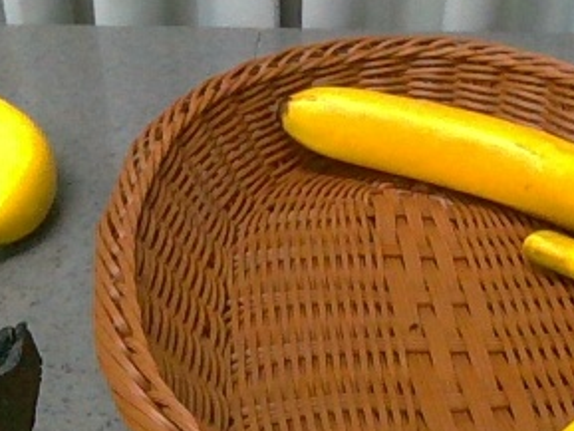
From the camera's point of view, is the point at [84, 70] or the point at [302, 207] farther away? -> The point at [84, 70].
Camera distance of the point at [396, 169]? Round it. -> Roughly 15 in.
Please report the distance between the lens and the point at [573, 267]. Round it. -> Roughly 13 in.
